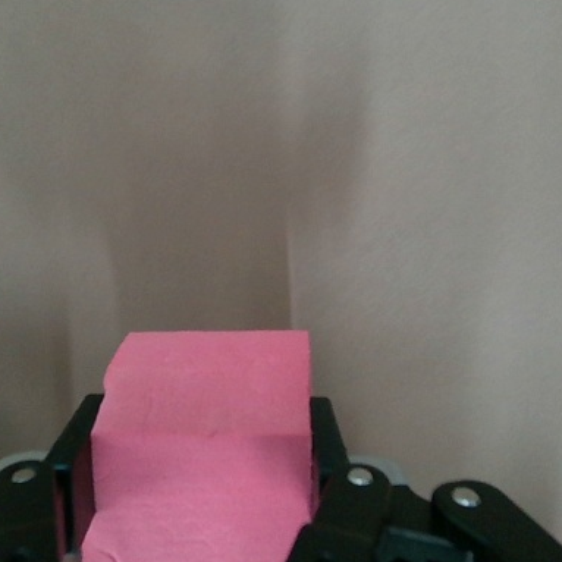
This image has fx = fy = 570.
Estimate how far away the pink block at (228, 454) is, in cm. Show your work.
Physical size ≈ 5.1 cm
Endpoints: (93, 454), (310, 454)
Size in pixels = 310 - 93 = 217 px
Distance from the camera = focal length * physical size / size in pixels = 570 * 5.1 / 217 = 13.4 cm
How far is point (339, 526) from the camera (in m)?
0.09
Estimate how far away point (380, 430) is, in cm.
23.5
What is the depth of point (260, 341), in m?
0.17
